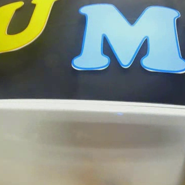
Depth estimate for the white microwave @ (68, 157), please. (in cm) 12.1 centimetres
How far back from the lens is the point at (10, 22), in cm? 54.2 centimetres
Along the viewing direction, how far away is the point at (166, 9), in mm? 493 millimetres
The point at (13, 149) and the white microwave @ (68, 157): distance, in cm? 5.0 centimetres
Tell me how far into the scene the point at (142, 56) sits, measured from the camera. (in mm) 466 millimetres
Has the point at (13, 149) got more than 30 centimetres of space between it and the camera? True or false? False
